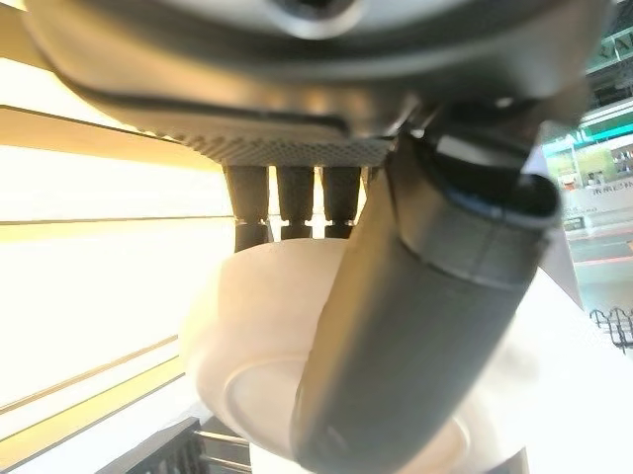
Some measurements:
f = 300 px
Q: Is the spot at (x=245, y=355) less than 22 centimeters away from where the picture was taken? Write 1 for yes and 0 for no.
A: 1
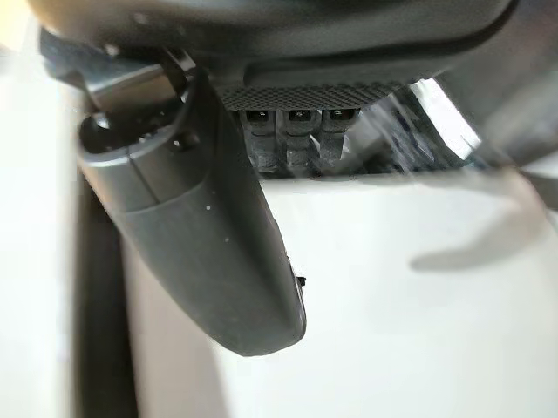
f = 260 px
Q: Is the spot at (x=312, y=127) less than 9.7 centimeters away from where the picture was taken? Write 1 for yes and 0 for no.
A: 0
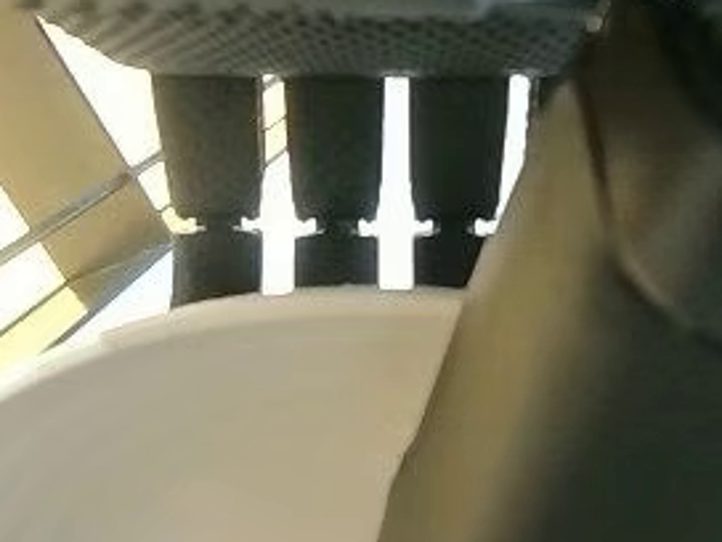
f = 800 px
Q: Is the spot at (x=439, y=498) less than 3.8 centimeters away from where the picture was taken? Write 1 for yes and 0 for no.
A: 0
